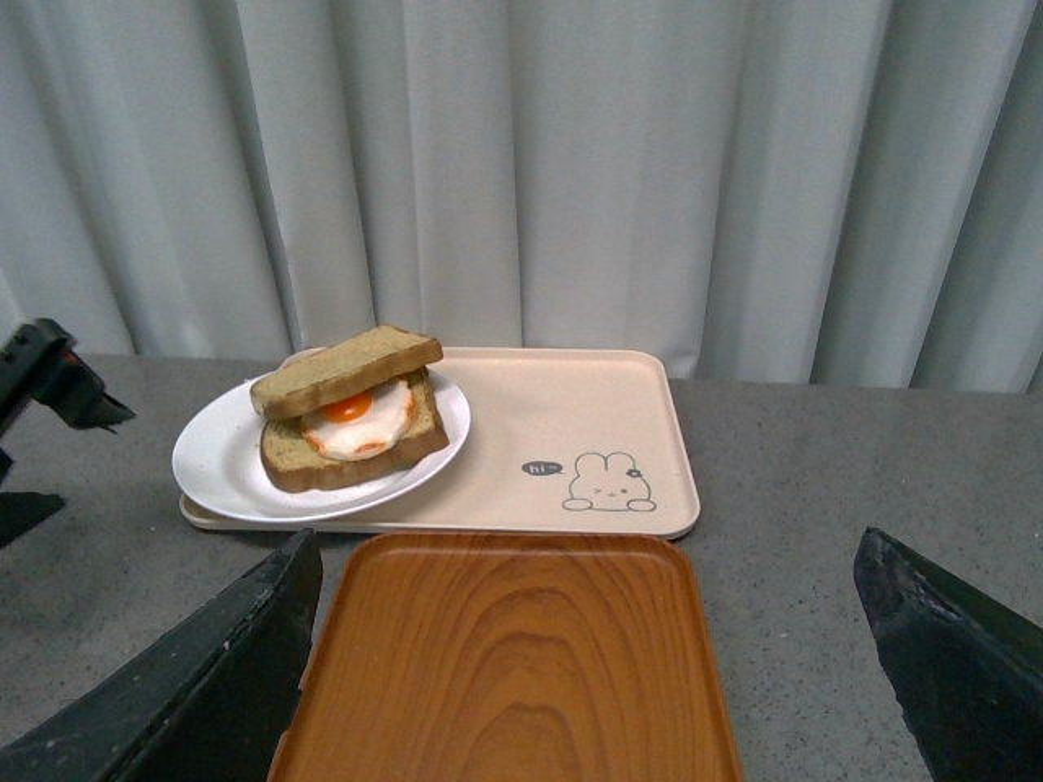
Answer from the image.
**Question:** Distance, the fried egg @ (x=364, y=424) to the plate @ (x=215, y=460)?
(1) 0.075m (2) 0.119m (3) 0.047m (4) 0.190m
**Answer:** 2

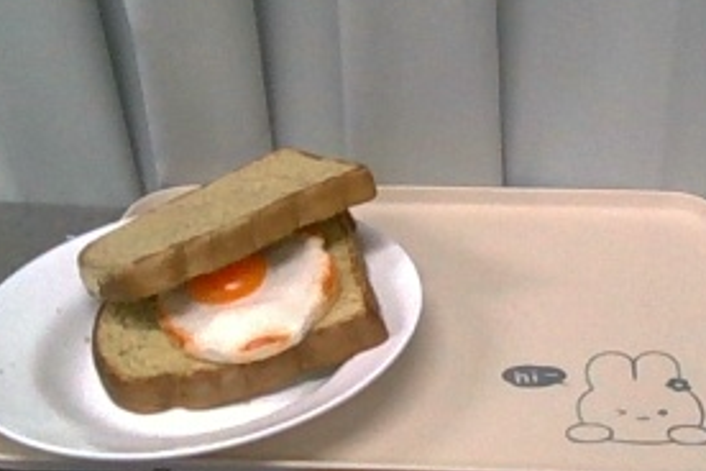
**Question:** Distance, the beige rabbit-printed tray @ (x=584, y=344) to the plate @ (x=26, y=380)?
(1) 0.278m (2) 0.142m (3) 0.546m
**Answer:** 1

